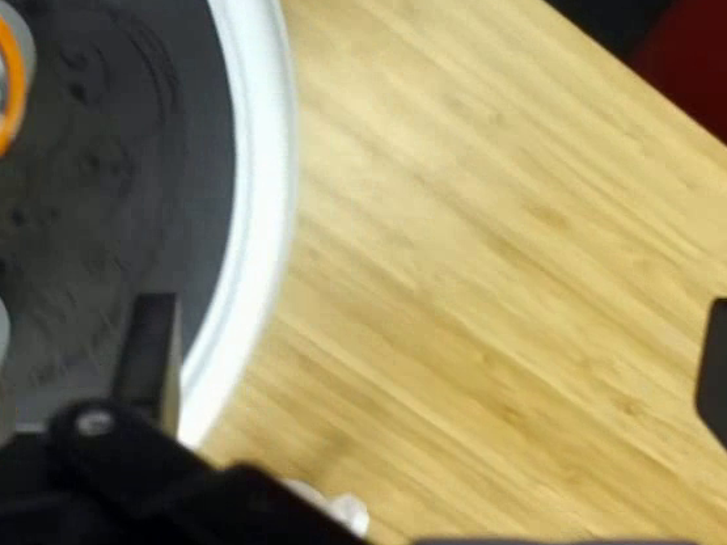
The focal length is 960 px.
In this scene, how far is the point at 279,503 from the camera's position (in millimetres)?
94

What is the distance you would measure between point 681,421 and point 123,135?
1.241ft

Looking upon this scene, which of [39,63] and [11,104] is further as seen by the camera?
[39,63]

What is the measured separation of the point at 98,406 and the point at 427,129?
1.197 feet

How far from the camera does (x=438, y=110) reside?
0.462 m

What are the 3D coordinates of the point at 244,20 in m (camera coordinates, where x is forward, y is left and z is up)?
(0.250, 0.032, 0.067)

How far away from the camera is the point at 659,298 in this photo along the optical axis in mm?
510

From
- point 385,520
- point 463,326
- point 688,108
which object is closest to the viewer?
point 463,326

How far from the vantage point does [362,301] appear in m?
0.491

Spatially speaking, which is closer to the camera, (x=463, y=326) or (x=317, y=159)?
(x=317, y=159)

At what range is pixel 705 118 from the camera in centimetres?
143.1

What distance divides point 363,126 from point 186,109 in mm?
205

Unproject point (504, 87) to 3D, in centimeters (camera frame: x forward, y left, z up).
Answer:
(46.2, -6.7, 8.9)

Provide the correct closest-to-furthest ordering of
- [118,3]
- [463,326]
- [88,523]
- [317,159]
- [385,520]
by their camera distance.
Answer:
1. [88,523]
2. [118,3]
3. [317,159]
4. [463,326]
5. [385,520]

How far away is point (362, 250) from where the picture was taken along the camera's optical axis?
18.97 inches

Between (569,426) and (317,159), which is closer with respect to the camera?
(317,159)

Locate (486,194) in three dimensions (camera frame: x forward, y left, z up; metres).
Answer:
(0.480, -0.060, 0.039)

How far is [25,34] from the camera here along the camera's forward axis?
246mm

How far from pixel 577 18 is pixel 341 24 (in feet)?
3.294

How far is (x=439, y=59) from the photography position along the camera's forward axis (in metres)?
0.454

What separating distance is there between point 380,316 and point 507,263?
0.069 m

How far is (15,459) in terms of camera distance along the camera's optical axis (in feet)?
0.372

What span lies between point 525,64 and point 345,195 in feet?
0.347
